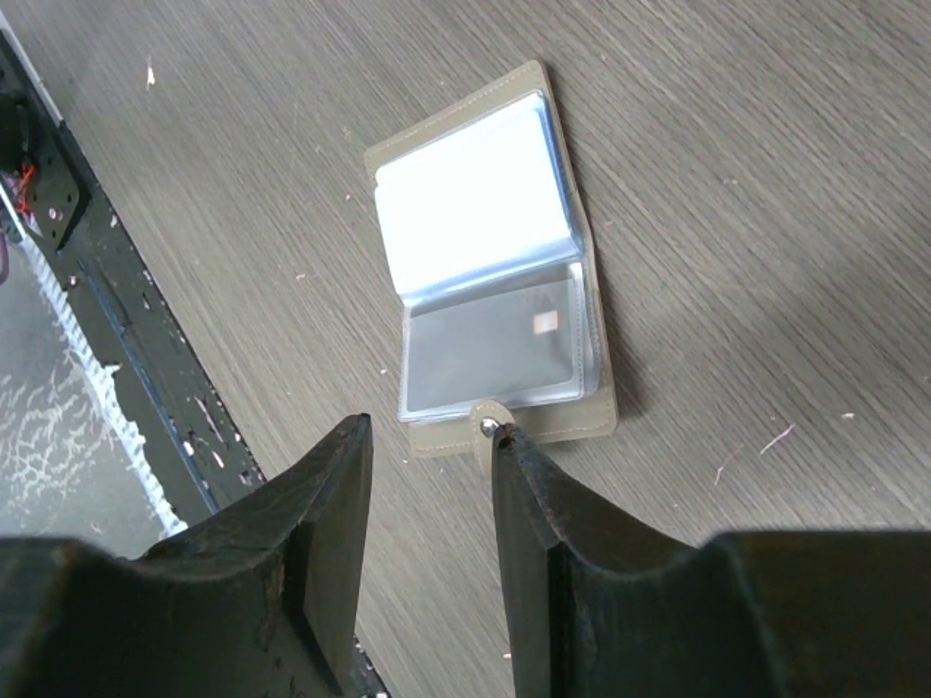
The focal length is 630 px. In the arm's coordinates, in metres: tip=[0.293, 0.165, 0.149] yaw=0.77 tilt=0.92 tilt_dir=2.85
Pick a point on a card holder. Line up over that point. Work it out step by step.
Card holder: pixel (493, 262)
Spot straight below the gripper: (589, 378)
Offset right in the image: about -0.050 m
Offset up in the image: about 0.046 m
Image right, in the arm's axes = (cos(yaw), sin(yaw)) = (cos(0.77), sin(0.77)) = (0.718, 0.696)
Image up, in the arm's axes = (-sin(yaw), cos(yaw)) = (-0.696, 0.718)
Move = offset right * image right + offset up * image up = -0.050 * (0.718, 0.696) + 0.046 * (-0.696, 0.718) = (-0.068, -0.002) m
Goal = tip + move = (0.293, 0.165) + (-0.068, -0.002) = (0.225, 0.163) m
Length of the move = sqrt((-0.068)^2 + (-0.002)^2) = 0.068 m
Lined up before the move (within 0.02 m)? 0.068 >= 0.02, so no
